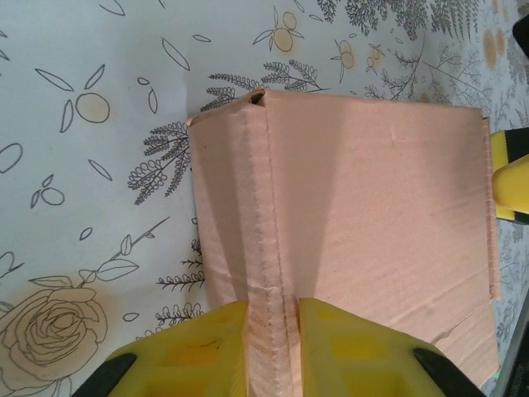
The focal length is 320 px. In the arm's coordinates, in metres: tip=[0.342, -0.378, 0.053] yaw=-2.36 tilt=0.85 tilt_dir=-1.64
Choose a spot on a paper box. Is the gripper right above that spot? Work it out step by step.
Paper box: pixel (372, 207)
Spot straight below the gripper: (273, 316)
Gap right in the image ~ 0.040 m
Gap up in the image ~ 0.032 m
Image right, in the arm's axes = (cos(yaw), sin(yaw)) = (cos(-2.36), sin(-2.36)) = (-0.710, -0.704)
Image up, in the arm's axes = (-sin(yaw), cos(yaw)) = (0.704, -0.710)
Move = gap right * image right + gap up * image up = 0.040 * (-0.710, -0.704) + 0.032 * (0.704, -0.710) = (-0.006, -0.051) m
New position = tip + move = (0.342, -0.378) + (-0.006, -0.051) = (0.336, -0.429) m
Distance to move = sqrt((-0.006)**2 + (-0.051)**2) = 0.051 m
Lined up (within 0.02 m)? 0.051 >= 0.02, so no
